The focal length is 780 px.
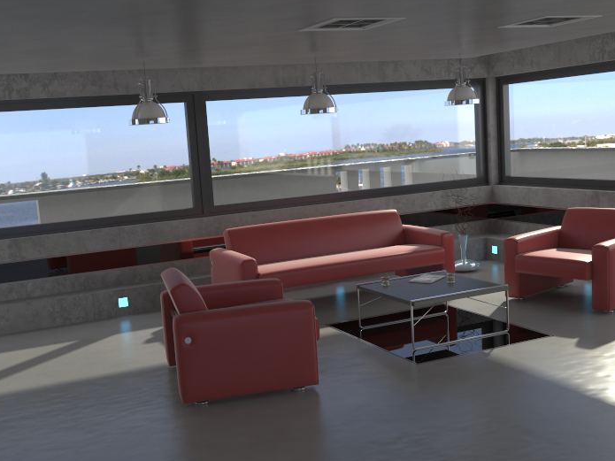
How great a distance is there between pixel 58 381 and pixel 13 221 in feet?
9.25

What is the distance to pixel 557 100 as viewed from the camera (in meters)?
10.1

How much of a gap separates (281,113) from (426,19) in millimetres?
4371

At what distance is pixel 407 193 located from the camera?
10.7 m

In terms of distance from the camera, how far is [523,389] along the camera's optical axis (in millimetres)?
5602

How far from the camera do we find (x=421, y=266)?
875 cm

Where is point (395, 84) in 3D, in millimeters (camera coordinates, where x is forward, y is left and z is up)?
(10441, -1162, 1923)

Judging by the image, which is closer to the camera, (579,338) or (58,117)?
(579,338)

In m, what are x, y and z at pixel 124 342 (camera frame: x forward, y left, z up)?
(7.53, 1.78, -1.09)

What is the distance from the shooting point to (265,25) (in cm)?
532

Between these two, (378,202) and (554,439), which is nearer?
(554,439)

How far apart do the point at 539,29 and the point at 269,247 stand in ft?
11.9

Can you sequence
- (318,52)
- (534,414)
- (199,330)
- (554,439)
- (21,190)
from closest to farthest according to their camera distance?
(554,439), (534,414), (199,330), (318,52), (21,190)

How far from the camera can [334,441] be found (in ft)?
16.0

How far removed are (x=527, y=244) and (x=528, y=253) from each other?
17 centimetres

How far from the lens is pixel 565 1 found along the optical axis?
5.27 m

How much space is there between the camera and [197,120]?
30.5 feet

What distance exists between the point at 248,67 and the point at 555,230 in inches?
158

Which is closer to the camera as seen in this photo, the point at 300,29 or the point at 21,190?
the point at 300,29

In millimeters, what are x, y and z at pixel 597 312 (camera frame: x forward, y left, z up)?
(7621, -2772, -789)

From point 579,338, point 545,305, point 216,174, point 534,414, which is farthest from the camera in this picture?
point 216,174

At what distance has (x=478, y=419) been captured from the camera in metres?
5.09

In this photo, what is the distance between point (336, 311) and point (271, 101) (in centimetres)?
297
